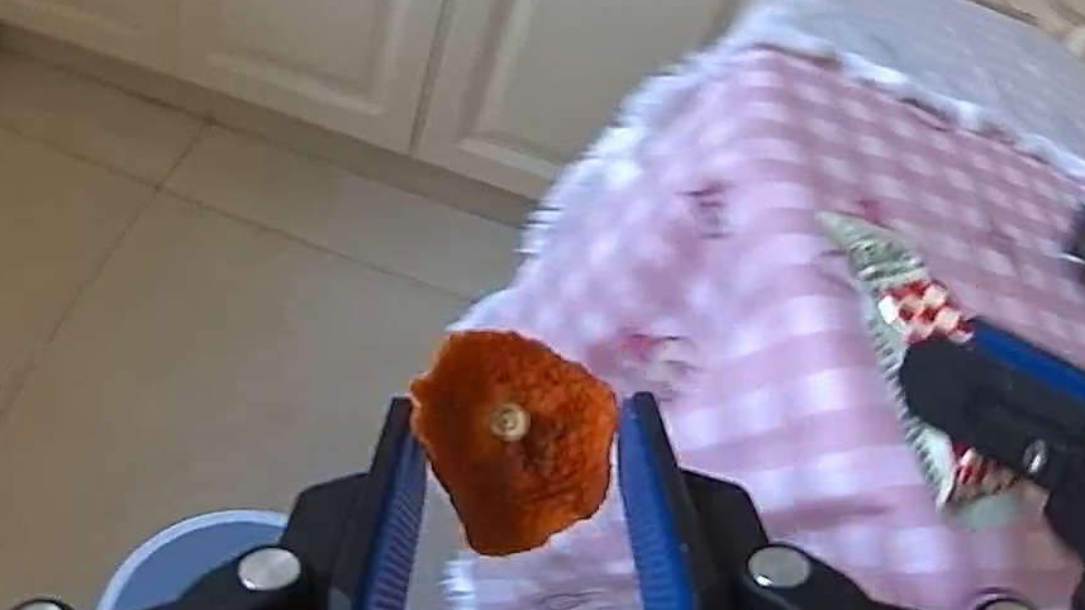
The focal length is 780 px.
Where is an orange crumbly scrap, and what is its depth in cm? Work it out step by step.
Pixel: (513, 427)
Edges: (473, 332), (569, 526)
Size in the image = sqrt((569 - 473)^2 + (526 - 332)^2) = 216 px
Actual size: about 3.5 cm
Distance from the camera = focal length * actual size / size in the image = 780 * 3.5 / 216 = 12.6 cm
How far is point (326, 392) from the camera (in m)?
0.928
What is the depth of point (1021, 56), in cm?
43.7
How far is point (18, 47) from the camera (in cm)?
113.4
